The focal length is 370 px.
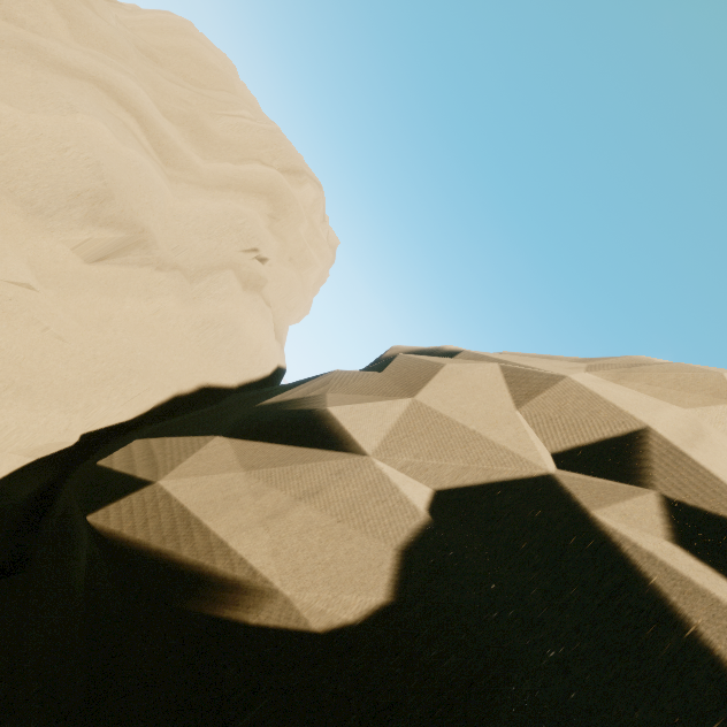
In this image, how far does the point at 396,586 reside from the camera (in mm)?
2240

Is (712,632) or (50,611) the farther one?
(50,611)

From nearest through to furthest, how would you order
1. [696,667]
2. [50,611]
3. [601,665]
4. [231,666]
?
[696,667]
[601,665]
[231,666]
[50,611]

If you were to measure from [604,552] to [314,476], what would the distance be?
6.46ft

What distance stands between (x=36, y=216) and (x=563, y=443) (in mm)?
6458

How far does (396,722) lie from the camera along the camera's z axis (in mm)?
1932

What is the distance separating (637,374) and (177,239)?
22.3 feet

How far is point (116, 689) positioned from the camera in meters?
2.79

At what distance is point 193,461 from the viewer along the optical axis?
3364mm

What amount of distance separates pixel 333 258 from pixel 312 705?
9592 mm

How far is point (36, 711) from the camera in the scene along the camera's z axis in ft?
11.4

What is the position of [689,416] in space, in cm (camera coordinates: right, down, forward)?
(302, 49, 342)

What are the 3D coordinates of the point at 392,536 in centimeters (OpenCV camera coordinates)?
(20, 117, 250)

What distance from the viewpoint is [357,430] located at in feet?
10.5

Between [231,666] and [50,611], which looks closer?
[231,666]

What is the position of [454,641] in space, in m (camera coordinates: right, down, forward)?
(0.50, 1.53, 2.02)

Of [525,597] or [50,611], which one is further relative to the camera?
[50,611]

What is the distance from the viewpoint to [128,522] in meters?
3.05

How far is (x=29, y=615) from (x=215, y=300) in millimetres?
4744

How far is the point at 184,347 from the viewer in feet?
19.7

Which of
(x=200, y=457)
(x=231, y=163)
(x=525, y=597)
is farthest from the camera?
(x=231, y=163)

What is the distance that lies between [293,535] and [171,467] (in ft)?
4.81

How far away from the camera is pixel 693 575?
1.81m
